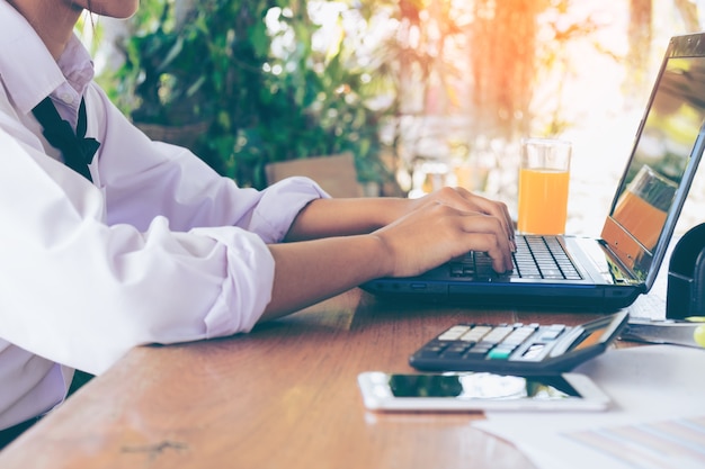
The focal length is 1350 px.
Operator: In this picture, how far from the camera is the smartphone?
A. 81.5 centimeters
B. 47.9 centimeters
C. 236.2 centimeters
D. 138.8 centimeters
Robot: A.
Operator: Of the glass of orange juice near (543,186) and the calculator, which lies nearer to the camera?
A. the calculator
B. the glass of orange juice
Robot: A.
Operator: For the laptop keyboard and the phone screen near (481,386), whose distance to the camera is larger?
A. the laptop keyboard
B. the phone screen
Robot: A.
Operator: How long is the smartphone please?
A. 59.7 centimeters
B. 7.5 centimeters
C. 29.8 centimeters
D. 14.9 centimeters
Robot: D.
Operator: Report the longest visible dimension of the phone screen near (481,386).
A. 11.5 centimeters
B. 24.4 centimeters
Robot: A.
